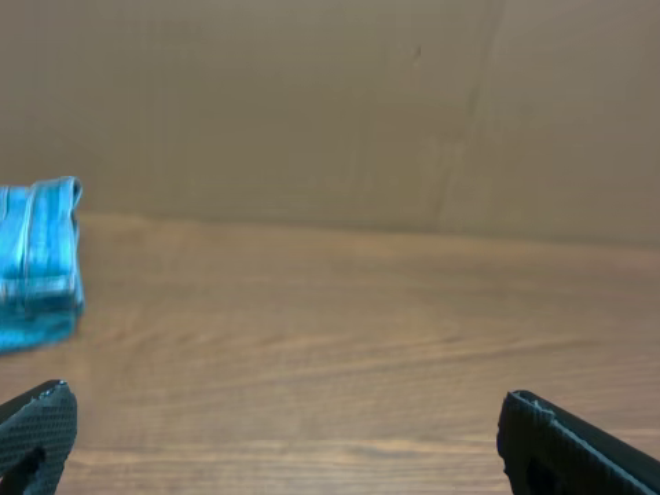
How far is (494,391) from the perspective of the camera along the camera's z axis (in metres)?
0.410

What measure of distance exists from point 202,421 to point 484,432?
22.0cm

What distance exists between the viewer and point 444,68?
0.604m

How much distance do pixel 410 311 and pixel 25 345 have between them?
37.3 centimetres

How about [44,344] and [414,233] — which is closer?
[44,344]

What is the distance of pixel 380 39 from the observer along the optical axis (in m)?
0.563

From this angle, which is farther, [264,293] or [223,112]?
[223,112]

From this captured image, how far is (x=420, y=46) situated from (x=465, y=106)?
11.1 cm

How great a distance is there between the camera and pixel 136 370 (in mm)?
347

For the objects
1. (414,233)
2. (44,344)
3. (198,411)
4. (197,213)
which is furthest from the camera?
(414,233)

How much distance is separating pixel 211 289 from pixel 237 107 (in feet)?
0.786

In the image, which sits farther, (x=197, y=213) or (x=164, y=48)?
(x=197, y=213)

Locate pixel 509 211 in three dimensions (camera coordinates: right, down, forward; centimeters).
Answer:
(28.6, -5.9, 74.5)

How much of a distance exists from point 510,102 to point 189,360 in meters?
0.557

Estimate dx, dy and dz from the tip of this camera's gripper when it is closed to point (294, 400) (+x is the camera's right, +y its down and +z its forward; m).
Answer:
(-0.019, 0.088, 0.258)

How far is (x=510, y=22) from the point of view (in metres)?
0.597

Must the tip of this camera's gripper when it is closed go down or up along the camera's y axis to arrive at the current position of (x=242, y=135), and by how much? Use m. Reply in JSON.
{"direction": "up", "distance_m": 0.181}

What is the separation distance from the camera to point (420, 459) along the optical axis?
327 millimetres

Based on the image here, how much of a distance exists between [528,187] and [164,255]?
56.2 centimetres

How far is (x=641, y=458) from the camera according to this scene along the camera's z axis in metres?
0.069

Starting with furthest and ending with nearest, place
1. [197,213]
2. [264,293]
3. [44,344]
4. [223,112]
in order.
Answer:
1. [197,213]
2. [223,112]
3. [264,293]
4. [44,344]

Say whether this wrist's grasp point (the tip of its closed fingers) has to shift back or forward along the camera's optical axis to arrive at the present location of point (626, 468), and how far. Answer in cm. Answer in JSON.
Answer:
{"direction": "back", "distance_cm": 2.9}

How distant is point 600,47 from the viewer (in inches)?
25.42

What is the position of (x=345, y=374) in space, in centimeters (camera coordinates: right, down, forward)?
(1.3, 11.1, 39.1)

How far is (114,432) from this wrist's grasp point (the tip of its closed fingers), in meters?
0.259

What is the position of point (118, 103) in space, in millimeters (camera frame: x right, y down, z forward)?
(-257, -175, 521)

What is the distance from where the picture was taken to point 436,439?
0.348m
